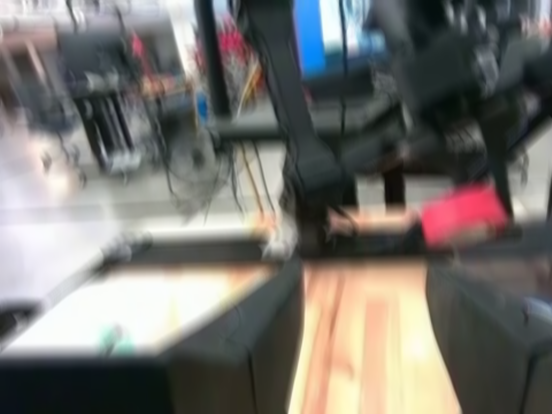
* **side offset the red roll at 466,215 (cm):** 9 to the right
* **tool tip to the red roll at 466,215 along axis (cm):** 17
